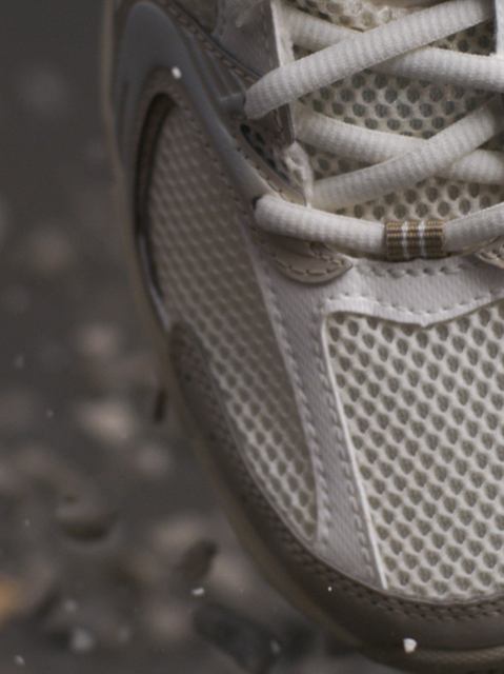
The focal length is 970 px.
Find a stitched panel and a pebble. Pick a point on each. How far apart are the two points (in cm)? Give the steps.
Stitched panel: at (226, 313), depth ≈ 17.3 cm
Pebble: at (108, 420), depth ≈ 19.1 cm
Gap across the image ≈ 3.1 cm
Depth gap = 19.1 − 17.3 = 1.8 cm
Distance = √(gap across the image² + depth gap²) = √(3.1² + 1.8²) = 3.6 cm
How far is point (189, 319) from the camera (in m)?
0.178
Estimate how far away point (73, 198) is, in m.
0.191
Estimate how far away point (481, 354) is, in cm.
15.6
